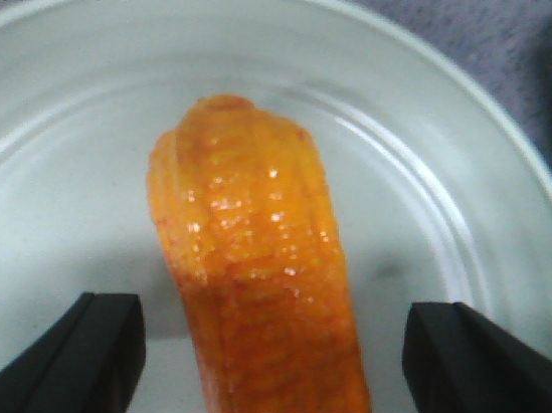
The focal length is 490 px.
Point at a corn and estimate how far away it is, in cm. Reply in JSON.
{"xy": [242, 211], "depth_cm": 10.3}
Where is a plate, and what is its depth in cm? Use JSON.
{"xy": [452, 211], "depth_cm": 14.4}
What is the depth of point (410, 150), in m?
0.145
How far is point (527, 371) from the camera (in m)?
0.079
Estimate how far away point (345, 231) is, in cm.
14.7
